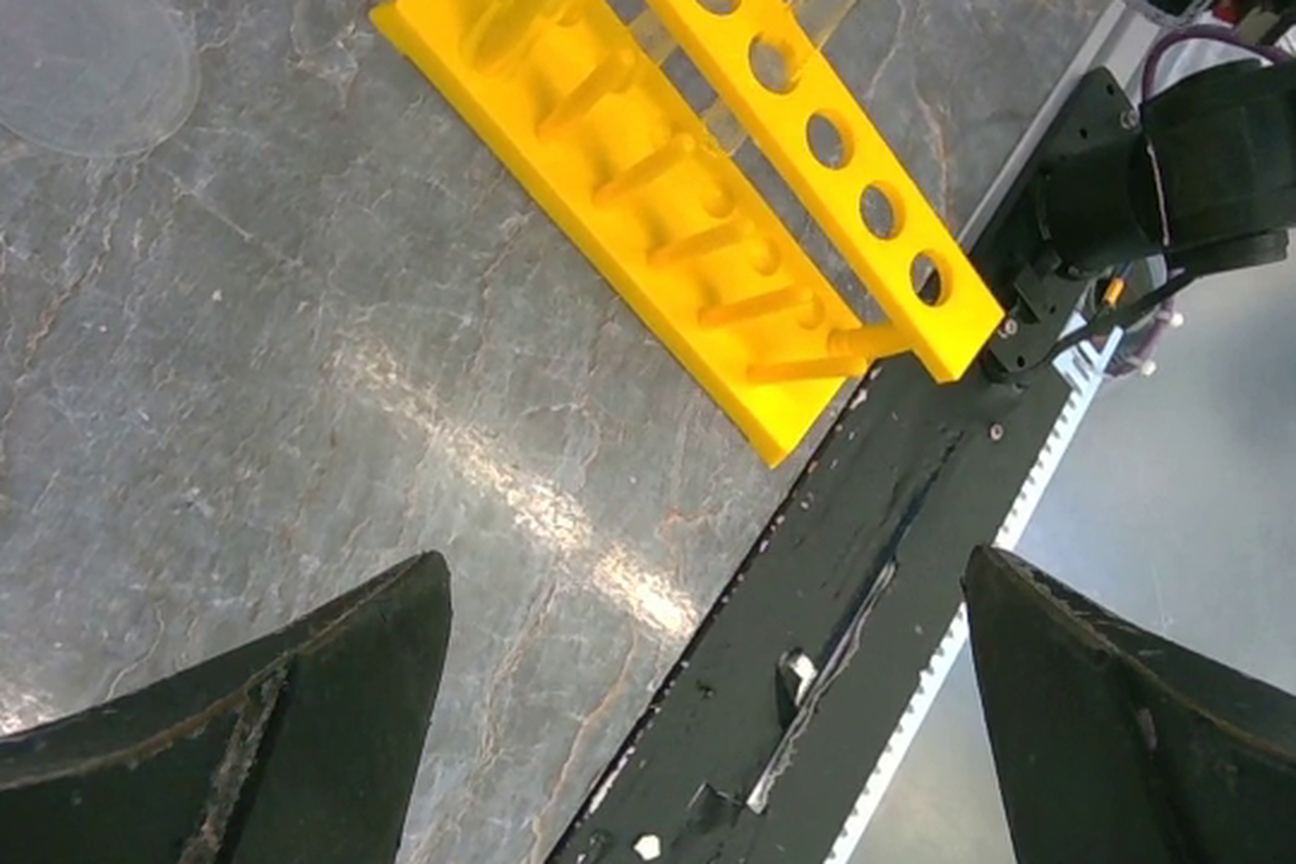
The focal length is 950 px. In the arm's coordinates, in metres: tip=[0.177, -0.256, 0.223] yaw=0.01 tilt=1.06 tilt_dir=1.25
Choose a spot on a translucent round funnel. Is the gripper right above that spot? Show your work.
Translucent round funnel: at (70, 51)
Going straight down, the gripper lands at: (409, 553)
Error right in the image ≈ -0.108 m
Error up in the image ≈ 0.155 m
Image right, in the arm's axes = (cos(yaw), sin(yaw)) = (cos(0.01), sin(0.01)) = (1.000, 0.010)
Image up, in the arm's axes = (-sin(yaw), cos(yaw)) = (-0.010, 1.000)
Move = error right × image right + error up × image up = -0.108 × (1.000, 0.010) + 0.155 × (-0.010, 1.000) = (-0.110, 0.154) m
Target = tip + move = (0.177, -0.256) + (-0.110, 0.154) = (0.067, -0.102) m
Distance to move = √((-0.110)² + 0.154²) = 0.189 m
Lined up (within 0.02 m)? 0.189 ≥ 0.02, so no
